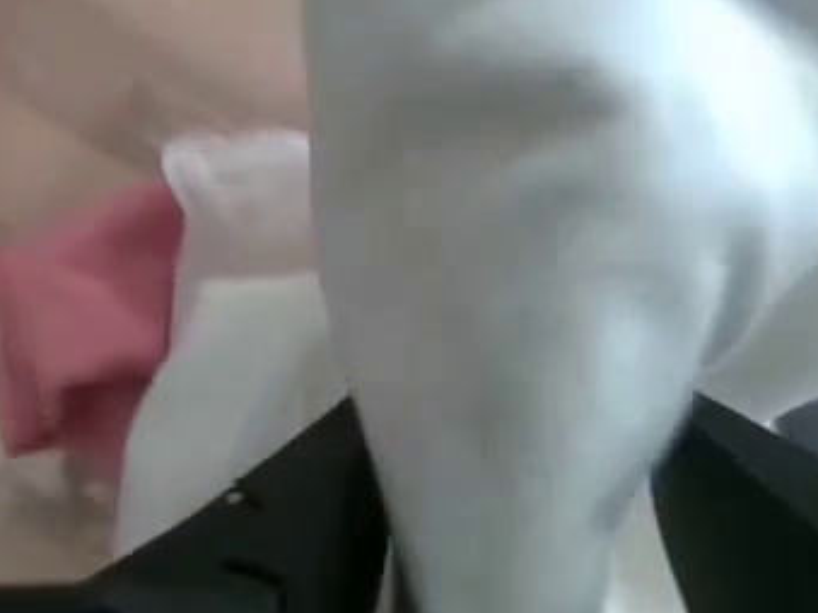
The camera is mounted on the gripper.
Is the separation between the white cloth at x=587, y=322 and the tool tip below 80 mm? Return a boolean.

True

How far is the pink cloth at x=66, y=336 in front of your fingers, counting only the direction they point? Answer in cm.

4.9

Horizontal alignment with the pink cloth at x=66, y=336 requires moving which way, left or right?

left

